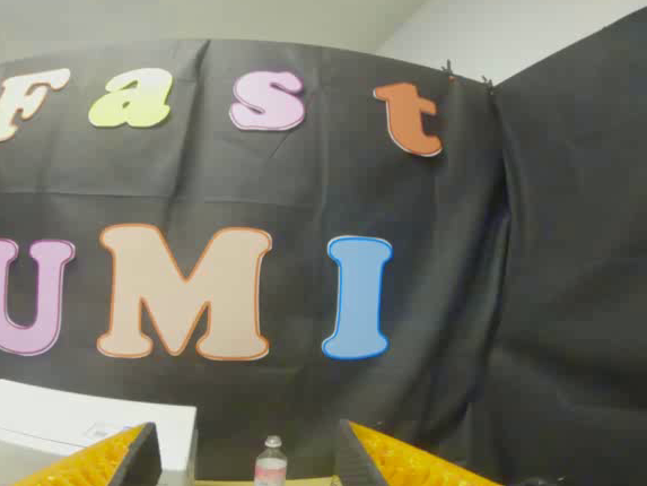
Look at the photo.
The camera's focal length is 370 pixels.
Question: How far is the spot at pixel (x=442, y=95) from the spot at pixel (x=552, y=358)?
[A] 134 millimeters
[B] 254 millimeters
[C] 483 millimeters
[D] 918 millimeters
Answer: [D] 918 millimeters

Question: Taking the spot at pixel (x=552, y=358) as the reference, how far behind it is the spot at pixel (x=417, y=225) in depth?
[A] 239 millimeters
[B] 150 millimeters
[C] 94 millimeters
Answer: [A] 239 millimeters

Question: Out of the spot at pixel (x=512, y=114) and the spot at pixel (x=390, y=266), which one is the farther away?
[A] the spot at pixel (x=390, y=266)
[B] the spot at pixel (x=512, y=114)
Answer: [B] the spot at pixel (x=512, y=114)

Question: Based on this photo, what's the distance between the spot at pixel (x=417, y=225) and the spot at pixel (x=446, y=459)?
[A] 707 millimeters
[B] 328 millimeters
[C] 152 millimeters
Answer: [A] 707 millimeters

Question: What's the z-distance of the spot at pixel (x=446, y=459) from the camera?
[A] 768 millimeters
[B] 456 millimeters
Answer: [A] 768 millimeters

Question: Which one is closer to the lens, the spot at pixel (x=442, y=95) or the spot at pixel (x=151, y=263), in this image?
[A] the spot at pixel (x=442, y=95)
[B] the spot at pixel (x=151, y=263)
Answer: [B] the spot at pixel (x=151, y=263)

